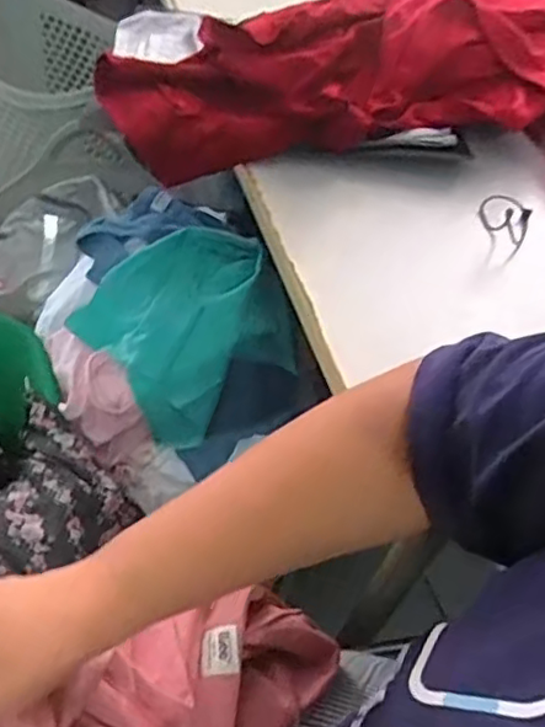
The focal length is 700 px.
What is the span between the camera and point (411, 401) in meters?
0.384

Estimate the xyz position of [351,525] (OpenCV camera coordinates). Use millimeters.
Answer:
(39, 83, 365)

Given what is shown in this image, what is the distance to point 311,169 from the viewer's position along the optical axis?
611 millimetres

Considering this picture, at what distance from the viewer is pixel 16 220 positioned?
1126mm

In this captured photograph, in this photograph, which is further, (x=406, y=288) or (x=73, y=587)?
(x=406, y=288)

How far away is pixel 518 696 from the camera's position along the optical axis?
263 mm

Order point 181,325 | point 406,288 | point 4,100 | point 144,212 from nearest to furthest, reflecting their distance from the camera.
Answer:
1. point 406,288
2. point 181,325
3. point 144,212
4. point 4,100

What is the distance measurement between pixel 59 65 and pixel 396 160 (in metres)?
1.078

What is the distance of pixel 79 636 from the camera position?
0.285 metres

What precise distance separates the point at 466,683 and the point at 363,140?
470 millimetres

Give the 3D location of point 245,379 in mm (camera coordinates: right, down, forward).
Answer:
(-32, 18, 764)

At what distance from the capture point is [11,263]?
1.134 meters

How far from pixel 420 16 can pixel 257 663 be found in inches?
21.80

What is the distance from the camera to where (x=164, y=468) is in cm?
75.0

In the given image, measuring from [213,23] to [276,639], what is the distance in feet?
1.717

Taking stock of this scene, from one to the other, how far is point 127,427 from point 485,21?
0.496m

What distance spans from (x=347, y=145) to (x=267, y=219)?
109mm

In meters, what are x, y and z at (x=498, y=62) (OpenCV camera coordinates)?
(0.188, -0.256, 0.646)

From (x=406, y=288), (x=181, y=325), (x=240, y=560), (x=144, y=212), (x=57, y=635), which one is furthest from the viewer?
(x=144, y=212)

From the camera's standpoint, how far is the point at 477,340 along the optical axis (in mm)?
390

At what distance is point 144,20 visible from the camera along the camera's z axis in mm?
721

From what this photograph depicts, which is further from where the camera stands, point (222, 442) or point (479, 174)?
point (222, 442)

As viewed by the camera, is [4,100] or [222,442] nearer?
[222,442]
